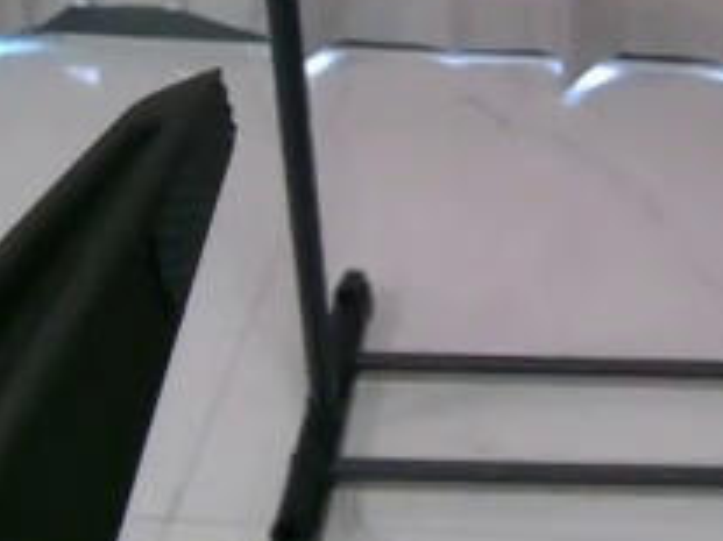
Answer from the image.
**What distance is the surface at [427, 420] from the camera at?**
1.106 metres

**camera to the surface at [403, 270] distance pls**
1.296 metres

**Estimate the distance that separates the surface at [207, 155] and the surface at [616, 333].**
1.031 metres

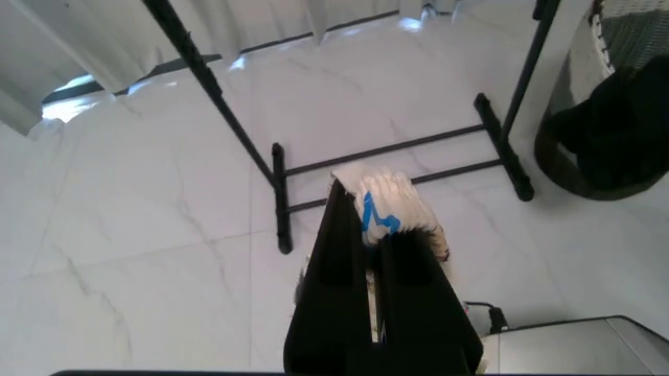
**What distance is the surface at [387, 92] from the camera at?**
1.273 metres

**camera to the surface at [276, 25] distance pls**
1.464 metres

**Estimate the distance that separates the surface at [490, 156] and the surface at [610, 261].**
0.409 metres

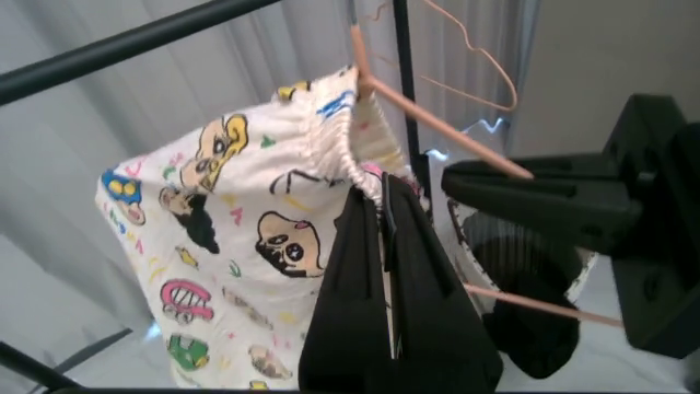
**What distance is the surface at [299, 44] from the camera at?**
1.240 metres

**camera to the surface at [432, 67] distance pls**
1.610 metres

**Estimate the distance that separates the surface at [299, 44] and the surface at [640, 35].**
1.133 metres

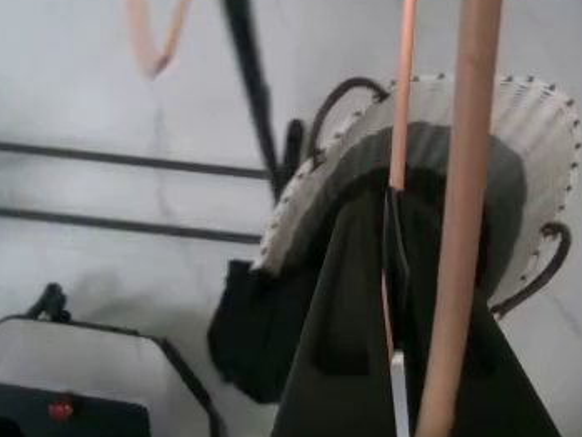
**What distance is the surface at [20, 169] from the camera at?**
1.200 metres

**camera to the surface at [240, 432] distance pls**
1.057 metres

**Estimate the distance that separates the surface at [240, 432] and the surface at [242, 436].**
0.007 metres

